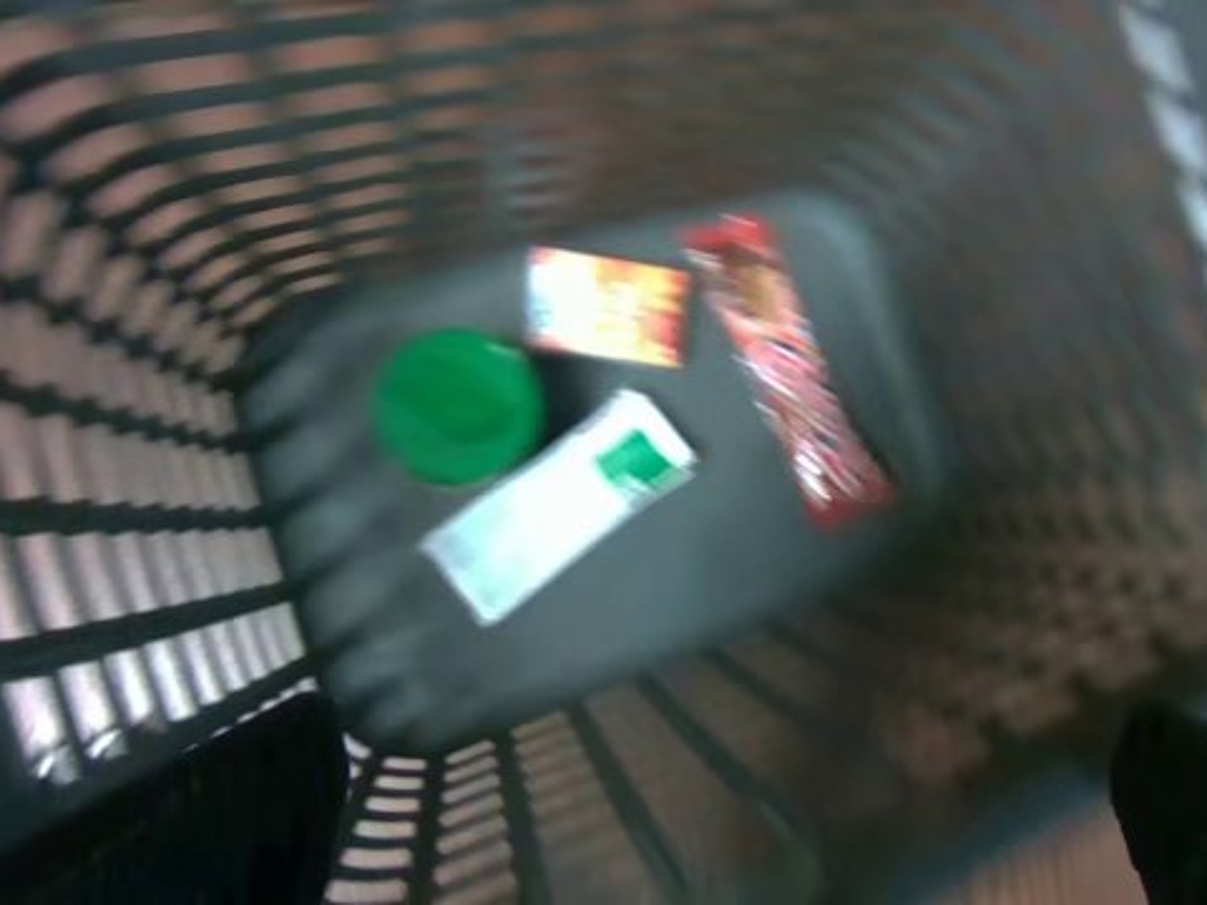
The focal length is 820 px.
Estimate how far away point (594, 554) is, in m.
0.43
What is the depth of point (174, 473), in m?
0.30
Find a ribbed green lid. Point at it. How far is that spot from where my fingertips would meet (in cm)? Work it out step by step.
Where the fingertips would meet: at (714, 742), depth ≈ 9.5 cm
Ribbed green lid: at (456, 390), depth ≈ 33.8 cm
Ahead = object depth - fingertip depth = 33.8 - 9.5 = 24.3 cm
Right of the fingertips ≈ -10.9 cm
Down from the fingertips ≈ -6.0 cm
Total distance = sqrt(ahead^2 + right^2 + down^2) = sqrt(24.3^2 + (-10.9)^2 + (-6.0)^2) = 27.3 cm
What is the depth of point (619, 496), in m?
0.41
